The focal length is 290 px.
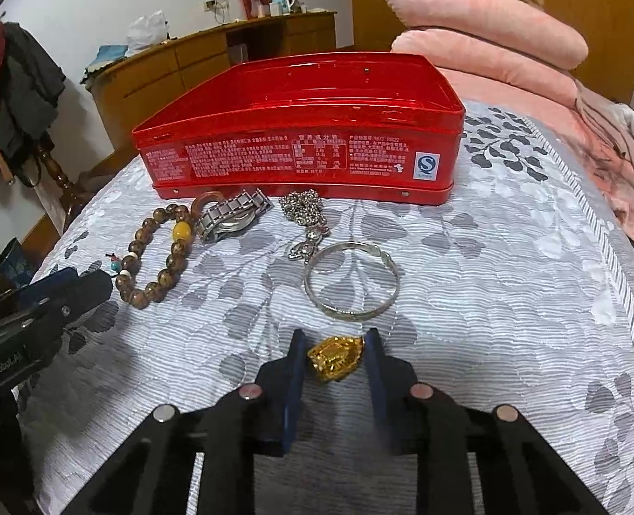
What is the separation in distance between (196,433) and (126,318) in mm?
118

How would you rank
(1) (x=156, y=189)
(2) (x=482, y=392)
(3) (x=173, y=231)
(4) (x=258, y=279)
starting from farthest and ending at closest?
(1) (x=156, y=189) > (3) (x=173, y=231) > (4) (x=258, y=279) > (2) (x=482, y=392)

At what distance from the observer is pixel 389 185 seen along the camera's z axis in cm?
17.6

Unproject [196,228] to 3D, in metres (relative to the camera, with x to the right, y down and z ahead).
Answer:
(-0.083, -0.021, 0.184)

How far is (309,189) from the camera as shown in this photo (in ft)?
0.626

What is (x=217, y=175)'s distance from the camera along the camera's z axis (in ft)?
0.638

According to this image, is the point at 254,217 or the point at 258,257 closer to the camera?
the point at 258,257

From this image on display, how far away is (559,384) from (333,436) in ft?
0.359

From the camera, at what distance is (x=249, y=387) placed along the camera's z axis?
0.076 meters

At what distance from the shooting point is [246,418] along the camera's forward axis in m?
0.065

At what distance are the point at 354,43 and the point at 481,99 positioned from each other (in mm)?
3574

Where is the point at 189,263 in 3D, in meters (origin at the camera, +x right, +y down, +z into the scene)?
(-0.080, 0.003, 0.168)

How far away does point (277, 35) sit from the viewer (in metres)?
1.695

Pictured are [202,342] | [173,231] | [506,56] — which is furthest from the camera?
[506,56]

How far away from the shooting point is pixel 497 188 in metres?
0.187

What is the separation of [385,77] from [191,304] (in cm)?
33.3

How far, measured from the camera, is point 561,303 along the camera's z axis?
0.116 meters

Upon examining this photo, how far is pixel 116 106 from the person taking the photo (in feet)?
3.538

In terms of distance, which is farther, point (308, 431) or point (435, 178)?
point (435, 178)

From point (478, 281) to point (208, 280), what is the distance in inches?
5.89

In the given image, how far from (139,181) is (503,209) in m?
0.337

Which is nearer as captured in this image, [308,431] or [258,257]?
[308,431]

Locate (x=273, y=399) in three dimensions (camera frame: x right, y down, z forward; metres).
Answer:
(-0.013, 0.040, 0.074)
